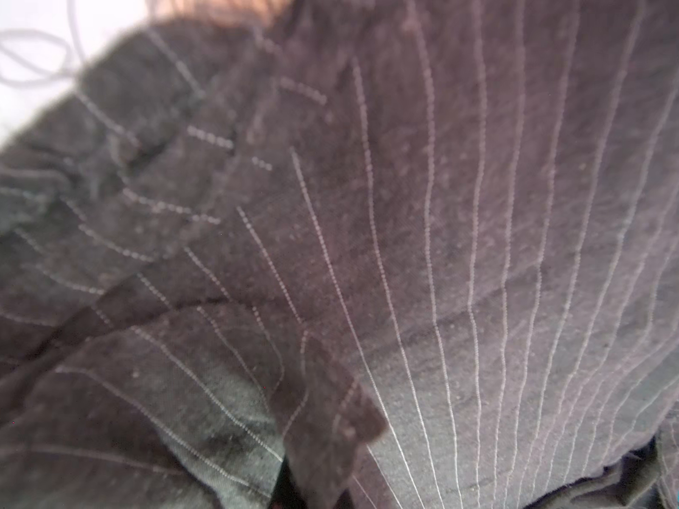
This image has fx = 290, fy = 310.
Prompt: I need to know which is nearer the camera, point <299, 288> or point <596, 383>.
Response: point <299, 288>

Prompt: Range to point <432, 191>? Round it.
Response: approx. 0.07 m

Prompt: How do point <536, 298> and point <237, 45> compare, which is closer to the camera?
Response: point <237, 45>

Prompt: Is the gap between the camera and point <13, 297> smaller than 0.1 m?
Response: yes

